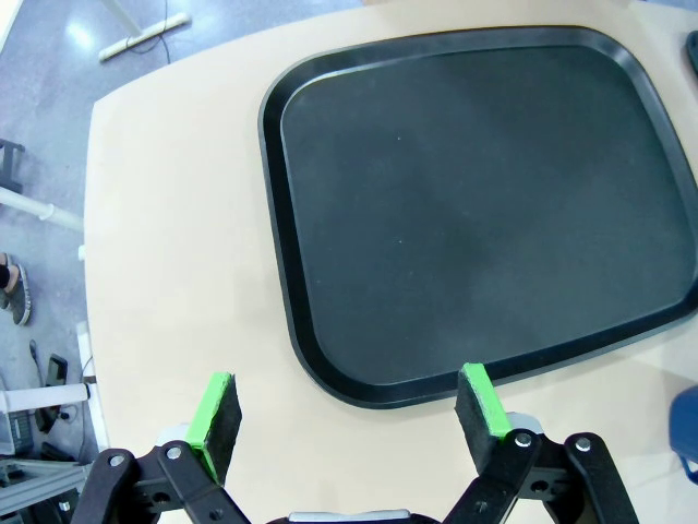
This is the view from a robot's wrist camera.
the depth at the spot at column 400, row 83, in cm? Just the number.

28.2

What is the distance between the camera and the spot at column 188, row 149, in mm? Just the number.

299

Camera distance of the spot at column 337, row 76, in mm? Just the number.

289

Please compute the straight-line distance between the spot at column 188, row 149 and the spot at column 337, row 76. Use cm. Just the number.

13.5

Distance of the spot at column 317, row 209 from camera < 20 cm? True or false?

False

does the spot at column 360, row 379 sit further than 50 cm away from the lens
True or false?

False

